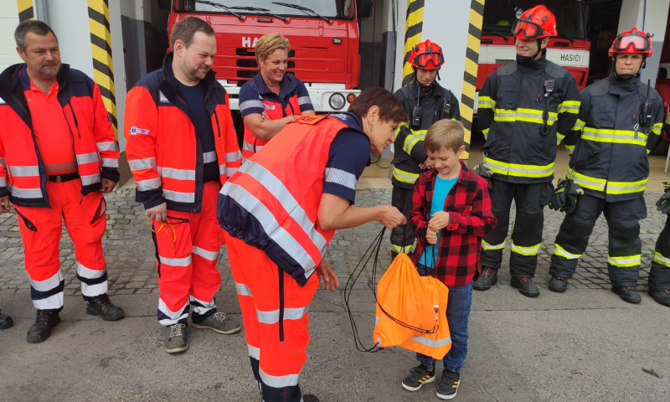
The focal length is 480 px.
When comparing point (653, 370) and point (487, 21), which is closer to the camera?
point (653, 370)

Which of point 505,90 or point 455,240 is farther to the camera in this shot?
point 505,90

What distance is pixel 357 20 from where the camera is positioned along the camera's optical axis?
5.90 metres

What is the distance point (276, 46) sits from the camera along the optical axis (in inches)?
134

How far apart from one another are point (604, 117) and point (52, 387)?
14.3 feet

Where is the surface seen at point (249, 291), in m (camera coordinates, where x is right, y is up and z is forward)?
(-0.39, -0.41, 2.18)

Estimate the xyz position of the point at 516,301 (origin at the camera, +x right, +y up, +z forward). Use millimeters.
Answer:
(1488, -821, 3936)

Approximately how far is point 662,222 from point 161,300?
19.7 feet

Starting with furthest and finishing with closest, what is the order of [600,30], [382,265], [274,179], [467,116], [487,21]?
1. [600,30]
2. [487,21]
3. [467,116]
4. [382,265]
5. [274,179]

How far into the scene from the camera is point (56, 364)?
115 inches

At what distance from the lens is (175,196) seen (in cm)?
297

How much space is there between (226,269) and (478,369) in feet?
7.74

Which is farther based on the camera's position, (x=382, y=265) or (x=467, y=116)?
(x=467, y=116)

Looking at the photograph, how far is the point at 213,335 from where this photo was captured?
3311 mm

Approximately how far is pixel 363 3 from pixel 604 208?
363 centimetres

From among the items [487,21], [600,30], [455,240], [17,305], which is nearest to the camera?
[455,240]

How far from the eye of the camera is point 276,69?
11.3 feet

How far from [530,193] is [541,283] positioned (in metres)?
0.88

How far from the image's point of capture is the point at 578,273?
452cm

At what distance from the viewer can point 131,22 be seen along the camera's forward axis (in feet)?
26.0

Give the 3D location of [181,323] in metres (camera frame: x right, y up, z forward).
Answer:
(-1.01, -0.81, 3.16)

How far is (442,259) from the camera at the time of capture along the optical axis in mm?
2660

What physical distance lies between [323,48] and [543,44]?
275cm
